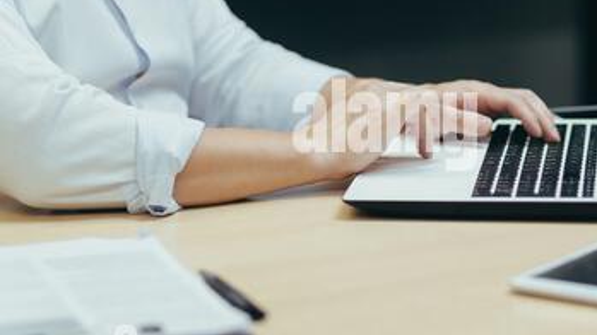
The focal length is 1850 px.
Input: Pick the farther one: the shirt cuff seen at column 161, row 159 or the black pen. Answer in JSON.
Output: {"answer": "shirt cuff"}
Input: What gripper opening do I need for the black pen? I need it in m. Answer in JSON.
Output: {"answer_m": 0.01}
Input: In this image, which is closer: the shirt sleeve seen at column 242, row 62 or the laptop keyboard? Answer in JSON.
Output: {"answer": "laptop keyboard"}
